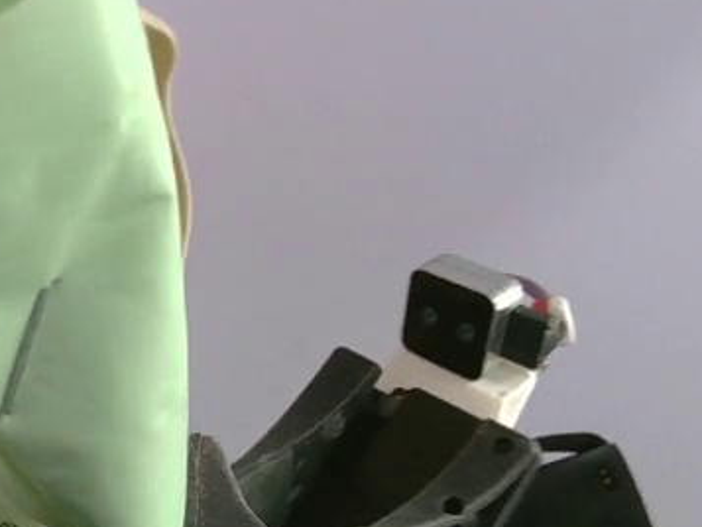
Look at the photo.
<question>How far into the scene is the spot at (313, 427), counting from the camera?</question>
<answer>326 mm</answer>
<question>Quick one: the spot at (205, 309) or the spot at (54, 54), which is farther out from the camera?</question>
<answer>the spot at (205, 309)</answer>
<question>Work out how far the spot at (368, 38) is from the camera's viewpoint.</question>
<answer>866 mm</answer>
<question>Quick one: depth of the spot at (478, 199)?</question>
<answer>860 mm</answer>
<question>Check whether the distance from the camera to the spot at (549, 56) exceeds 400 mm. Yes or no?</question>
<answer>yes</answer>
